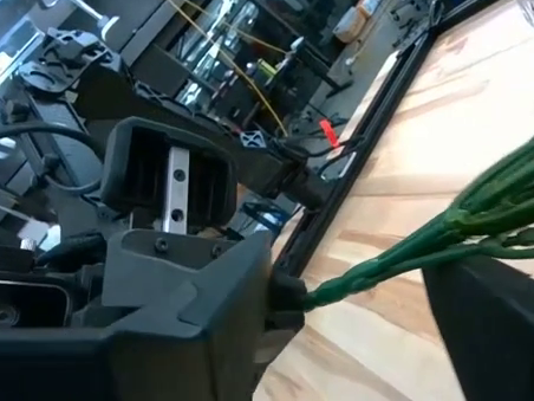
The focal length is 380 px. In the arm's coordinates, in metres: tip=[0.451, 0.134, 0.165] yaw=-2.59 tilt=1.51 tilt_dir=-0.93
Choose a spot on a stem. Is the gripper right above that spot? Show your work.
Stem: at (417, 253)
Where the gripper would land: (370, 260)
Offset right in the image ~ 0.015 m
Offset up in the image ~ -0.010 m
Image right, in the arm's axes = (cos(yaw), sin(yaw)) = (cos(-2.59), sin(-2.59)) = (-0.852, -0.524)
Image up, in the arm's axes = (-sin(yaw), cos(yaw)) = (0.524, -0.852)
Move = offset right * image right + offset up * image up = 0.015 * (-0.852, -0.524) + (-0.010) * (0.524, -0.852) = (-0.018, 0.001) m
Goal = tip + move = (0.451, 0.134) + (-0.018, 0.001) = (0.433, 0.135) m
Length of the move = sqrt((-0.018)**2 + 0.001**2) = 0.018 m
Lined up (within 0.02 m)? 0.018 < 0.02, so yes
